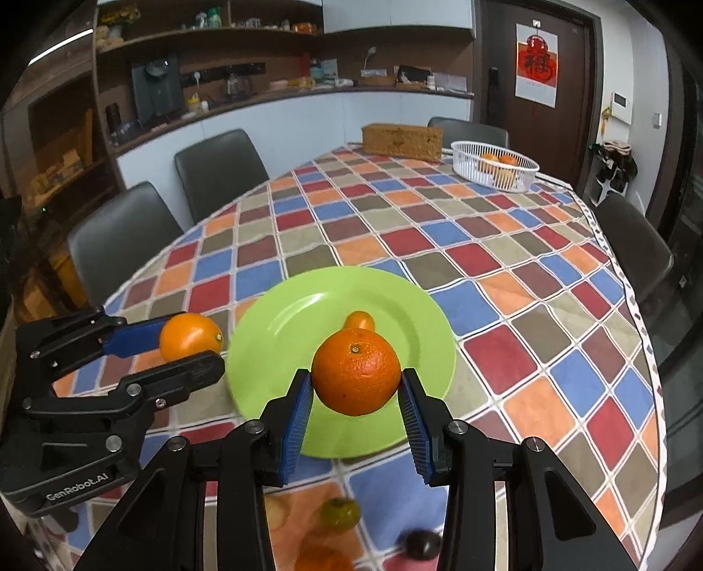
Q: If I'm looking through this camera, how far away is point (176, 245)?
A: approximately 18.1in
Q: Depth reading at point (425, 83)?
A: approximately 54.3in
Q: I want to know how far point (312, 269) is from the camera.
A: approximately 12.9in
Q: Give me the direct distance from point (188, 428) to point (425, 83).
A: approximately 83.4in
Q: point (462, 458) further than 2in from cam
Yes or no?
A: yes
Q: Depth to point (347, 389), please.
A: approximately 4.1in
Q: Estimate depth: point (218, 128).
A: approximately 34.3in
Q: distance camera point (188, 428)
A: approximately 8.0in
